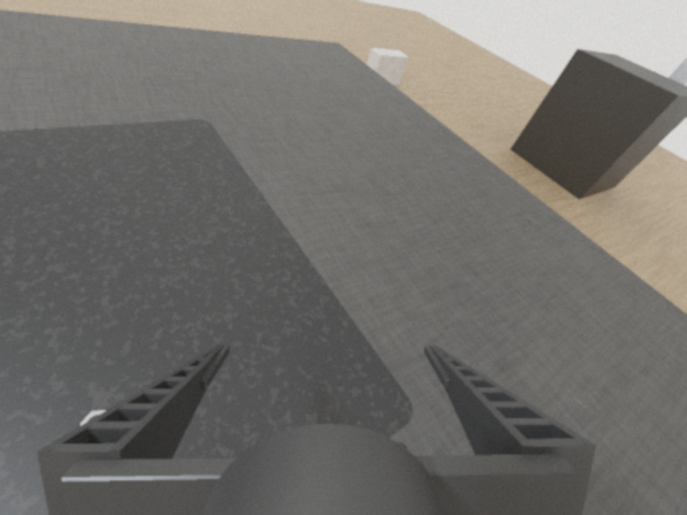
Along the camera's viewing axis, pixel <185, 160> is 0.37 m out.
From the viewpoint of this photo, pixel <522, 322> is 0.33 m away.
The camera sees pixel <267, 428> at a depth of 0.21 m.
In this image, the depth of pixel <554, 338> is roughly 0.32 m.
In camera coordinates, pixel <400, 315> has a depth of 0.30 m.
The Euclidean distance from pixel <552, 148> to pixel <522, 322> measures 2.14 m.
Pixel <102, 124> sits 0.38 m from the camera.
